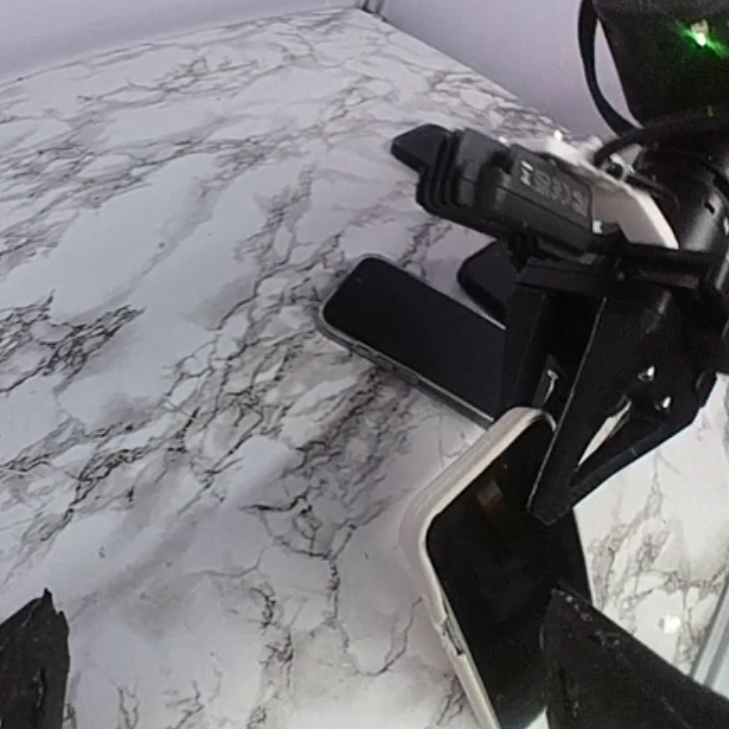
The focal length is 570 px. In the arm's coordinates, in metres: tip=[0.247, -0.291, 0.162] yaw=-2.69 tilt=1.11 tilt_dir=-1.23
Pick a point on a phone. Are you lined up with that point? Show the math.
Phone: pixel (409, 329)
Where the gripper would land, going straight down: (232, 687)
Offset right in the image ≈ 0.096 m
Offset up in the image ≈ 0.199 m
Image right, in the arm's axes = (cos(yaw), sin(yaw)) = (cos(-2.69), sin(-2.69)) = (-0.900, -0.436)
Image up, in the arm's axes = (-sin(yaw), cos(yaw)) = (0.436, -0.900)
Move = offset right × image right + offset up × image up = 0.096 × (-0.900, -0.436) + 0.199 × (0.436, -0.900) = (0.000, -0.221) m
New position = tip + move = (0.247, -0.291) + (0.000, -0.221) = (0.247, -0.512) m
Length of the move = √(0.000² + (-0.221)²) = 0.221 m
Lined up (within 0.02 m)? 0.221 ≥ 0.02, so no
